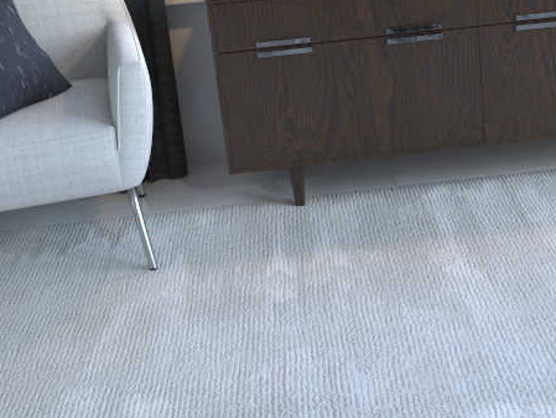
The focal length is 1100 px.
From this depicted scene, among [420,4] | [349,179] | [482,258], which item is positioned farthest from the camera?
[349,179]

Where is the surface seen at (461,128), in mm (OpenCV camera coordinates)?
(495, -216, 2933)

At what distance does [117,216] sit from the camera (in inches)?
124

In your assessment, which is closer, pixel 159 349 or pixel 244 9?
pixel 159 349

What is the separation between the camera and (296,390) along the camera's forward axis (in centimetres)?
217

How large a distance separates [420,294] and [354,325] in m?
0.19

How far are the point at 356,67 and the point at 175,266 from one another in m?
0.69

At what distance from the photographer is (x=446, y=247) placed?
8.85 feet

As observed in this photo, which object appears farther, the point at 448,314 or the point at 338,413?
the point at 448,314

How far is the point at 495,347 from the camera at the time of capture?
7.28 feet

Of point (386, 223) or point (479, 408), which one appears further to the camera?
point (386, 223)

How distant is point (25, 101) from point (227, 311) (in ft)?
2.55

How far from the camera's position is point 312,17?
2817 millimetres

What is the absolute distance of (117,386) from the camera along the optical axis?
229 cm

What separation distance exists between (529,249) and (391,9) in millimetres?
715

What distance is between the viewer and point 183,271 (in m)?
2.75

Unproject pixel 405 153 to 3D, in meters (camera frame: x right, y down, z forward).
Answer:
(0.35, -0.15, 2.96)

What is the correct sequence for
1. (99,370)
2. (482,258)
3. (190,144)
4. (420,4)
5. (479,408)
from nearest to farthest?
(479,408), (99,370), (482,258), (420,4), (190,144)

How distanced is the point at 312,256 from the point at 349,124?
1.32ft

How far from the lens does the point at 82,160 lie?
2653mm

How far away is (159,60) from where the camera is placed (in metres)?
3.23

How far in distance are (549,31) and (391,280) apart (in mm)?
823

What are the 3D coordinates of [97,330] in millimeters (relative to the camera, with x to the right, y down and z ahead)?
(-396, 265, 2517)
